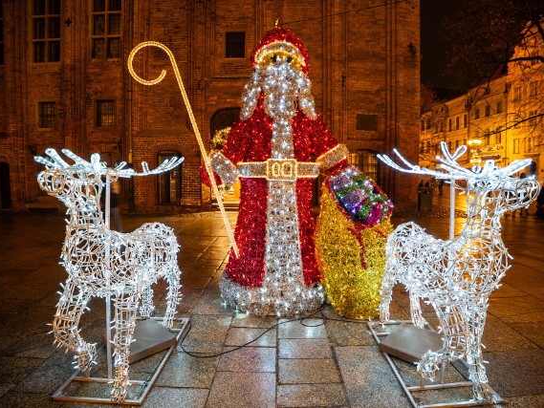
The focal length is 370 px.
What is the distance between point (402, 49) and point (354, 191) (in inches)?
521

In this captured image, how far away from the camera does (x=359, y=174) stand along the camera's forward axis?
13.7 feet

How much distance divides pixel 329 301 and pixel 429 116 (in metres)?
48.4

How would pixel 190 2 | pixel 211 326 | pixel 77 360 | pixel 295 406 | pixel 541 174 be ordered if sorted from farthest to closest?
pixel 541 174 > pixel 190 2 > pixel 211 326 > pixel 77 360 > pixel 295 406

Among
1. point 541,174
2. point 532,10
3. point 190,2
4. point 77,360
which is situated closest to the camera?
point 77,360

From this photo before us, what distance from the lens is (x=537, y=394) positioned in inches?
109

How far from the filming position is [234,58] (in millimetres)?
15007

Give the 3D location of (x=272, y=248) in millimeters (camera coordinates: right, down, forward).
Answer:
(3, 484, 4014)

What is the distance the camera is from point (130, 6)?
15281 mm

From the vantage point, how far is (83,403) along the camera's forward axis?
110 inches

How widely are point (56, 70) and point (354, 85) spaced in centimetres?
1250

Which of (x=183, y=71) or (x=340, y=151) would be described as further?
(x=183, y=71)

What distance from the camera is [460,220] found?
42.6 ft

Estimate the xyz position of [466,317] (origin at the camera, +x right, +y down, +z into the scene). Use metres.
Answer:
(1.42, 0.83, 2.66)

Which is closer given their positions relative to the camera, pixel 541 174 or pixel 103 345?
pixel 103 345

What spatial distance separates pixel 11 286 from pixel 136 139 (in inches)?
401

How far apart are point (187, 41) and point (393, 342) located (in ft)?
48.1

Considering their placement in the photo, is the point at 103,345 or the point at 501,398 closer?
the point at 501,398

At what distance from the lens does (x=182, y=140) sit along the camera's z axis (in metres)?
15.0

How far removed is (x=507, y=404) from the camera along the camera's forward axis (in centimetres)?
267

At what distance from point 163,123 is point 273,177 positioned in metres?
12.3

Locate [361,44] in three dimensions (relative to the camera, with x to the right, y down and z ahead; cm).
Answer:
(363, -644, 1489)

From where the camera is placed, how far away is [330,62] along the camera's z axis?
14.7 metres
